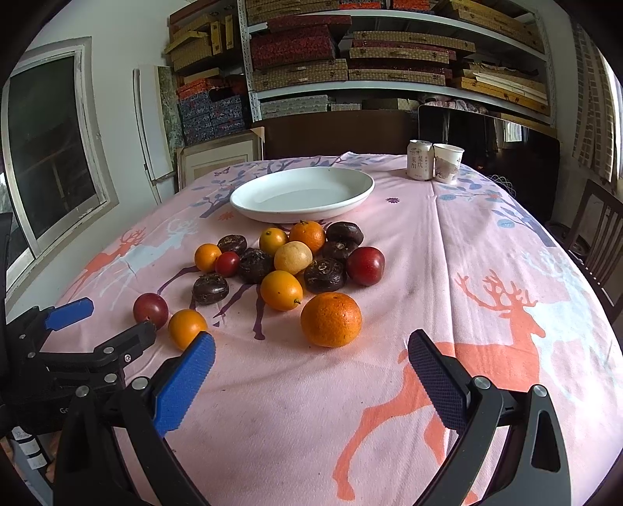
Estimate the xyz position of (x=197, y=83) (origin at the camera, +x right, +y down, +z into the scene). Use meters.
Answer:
(-0.789, -1.247, 1.146)

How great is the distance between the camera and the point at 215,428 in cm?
12.8

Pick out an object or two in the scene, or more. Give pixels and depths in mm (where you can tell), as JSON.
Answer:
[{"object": "plate", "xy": [302, 195], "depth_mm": 444}, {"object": "wooden chair", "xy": [600, 234]}, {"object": "large orange", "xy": [331, 319], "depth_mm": 164}, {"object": "paper cup", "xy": [448, 162], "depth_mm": 430}, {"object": "can", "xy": [419, 160], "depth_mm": 463}]

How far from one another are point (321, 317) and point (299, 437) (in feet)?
0.28

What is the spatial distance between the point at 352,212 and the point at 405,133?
1.01m

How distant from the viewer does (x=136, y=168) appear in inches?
42.89

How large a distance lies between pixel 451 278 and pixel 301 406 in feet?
0.64

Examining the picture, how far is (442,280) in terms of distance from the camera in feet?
0.75

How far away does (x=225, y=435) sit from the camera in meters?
0.12

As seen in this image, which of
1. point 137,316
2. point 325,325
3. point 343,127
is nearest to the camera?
point 325,325

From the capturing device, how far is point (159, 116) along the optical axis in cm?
111.1

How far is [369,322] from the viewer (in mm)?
199

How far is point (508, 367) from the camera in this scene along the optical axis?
0.13m

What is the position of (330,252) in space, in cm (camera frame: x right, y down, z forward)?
(1.9, -1.5, 26.3)

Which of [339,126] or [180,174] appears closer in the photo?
[339,126]

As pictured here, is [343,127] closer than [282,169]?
No

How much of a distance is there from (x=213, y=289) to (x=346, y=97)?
1.43 meters

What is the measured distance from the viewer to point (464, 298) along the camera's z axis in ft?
0.67
